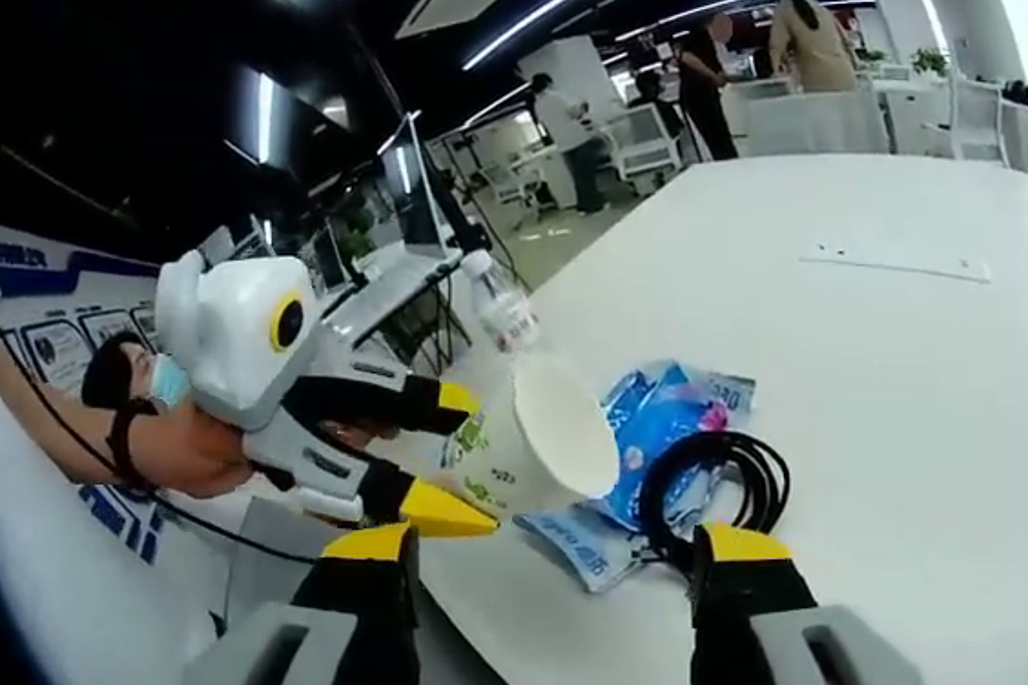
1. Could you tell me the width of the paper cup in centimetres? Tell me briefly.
7.7cm, roughly.
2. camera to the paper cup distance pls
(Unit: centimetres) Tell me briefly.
Maybe 14.7cm.
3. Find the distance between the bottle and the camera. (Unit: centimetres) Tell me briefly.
It's about 41.0cm away.
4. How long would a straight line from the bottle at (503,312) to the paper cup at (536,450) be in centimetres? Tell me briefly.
27.8cm or so.
